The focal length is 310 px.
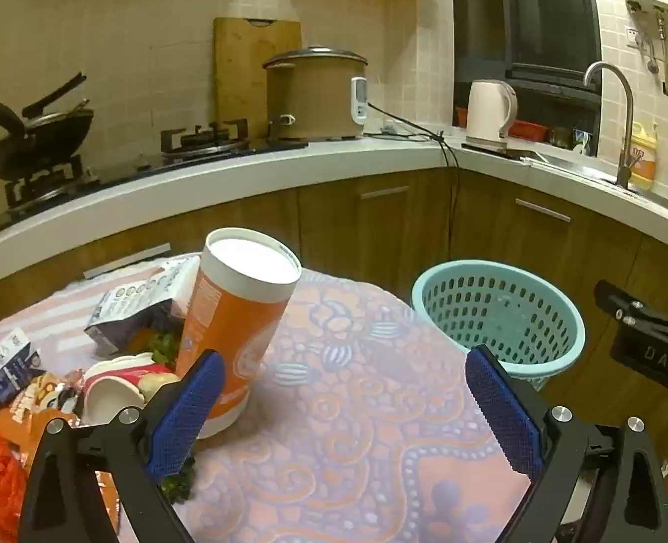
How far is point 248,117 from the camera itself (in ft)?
2.785

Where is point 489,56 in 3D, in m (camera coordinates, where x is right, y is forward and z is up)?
(0.701, 0.996, 0.982)

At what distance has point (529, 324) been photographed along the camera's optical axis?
0.454m

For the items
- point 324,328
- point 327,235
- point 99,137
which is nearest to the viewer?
point 324,328

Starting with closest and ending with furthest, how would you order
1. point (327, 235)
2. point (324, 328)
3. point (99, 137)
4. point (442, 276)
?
point (324, 328), point (442, 276), point (327, 235), point (99, 137)

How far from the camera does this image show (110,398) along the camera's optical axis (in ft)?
0.451

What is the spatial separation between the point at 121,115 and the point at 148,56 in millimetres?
201

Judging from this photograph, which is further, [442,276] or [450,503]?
[442,276]

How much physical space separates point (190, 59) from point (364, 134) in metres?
0.626

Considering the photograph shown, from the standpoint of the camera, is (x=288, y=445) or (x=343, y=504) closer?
(x=343, y=504)

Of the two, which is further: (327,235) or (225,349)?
(327,235)

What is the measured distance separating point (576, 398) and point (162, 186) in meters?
1.003

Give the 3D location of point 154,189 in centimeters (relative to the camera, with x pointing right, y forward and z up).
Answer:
(-24.0, 34.5, 10.8)

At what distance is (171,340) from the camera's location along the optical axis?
7.71 inches

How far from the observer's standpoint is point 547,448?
0.172ft

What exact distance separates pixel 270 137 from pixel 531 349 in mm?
728

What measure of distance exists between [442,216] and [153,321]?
748mm

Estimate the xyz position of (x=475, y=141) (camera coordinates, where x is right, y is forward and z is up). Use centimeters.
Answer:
(49.5, 92.0, 45.9)

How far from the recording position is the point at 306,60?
567 mm

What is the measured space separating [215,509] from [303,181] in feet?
1.494

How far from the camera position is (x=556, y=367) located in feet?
0.875

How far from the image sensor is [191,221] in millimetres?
408

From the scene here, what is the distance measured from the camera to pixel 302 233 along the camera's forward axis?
54.4 cm
